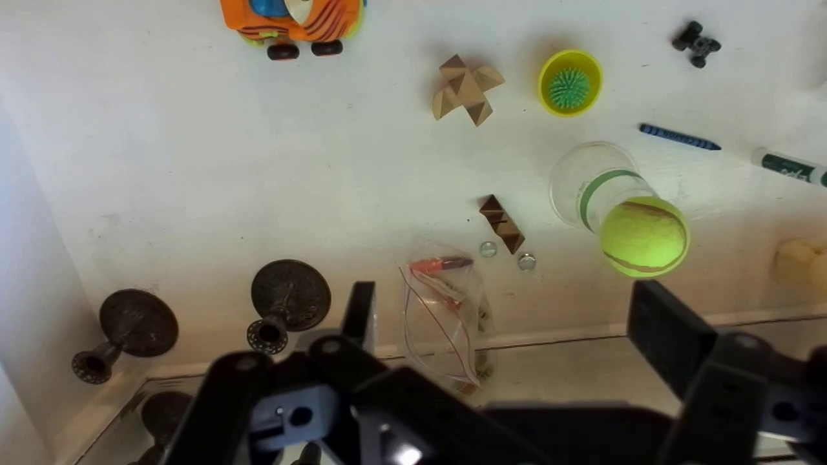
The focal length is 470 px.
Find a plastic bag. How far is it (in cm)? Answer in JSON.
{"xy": [443, 288], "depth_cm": 49.9}
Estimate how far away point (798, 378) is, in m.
0.112
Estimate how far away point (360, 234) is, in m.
0.529
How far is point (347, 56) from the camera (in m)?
0.459
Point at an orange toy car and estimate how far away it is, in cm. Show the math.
Pixel: (317, 21)
Edges: (234, 30), (357, 30)
Size in the image = 357 - 234 = 123 px
True size ≈ 10.4 cm
Depth = focal length × true size / size in the image = 470 × 10.4 / 123 = 39.7 cm
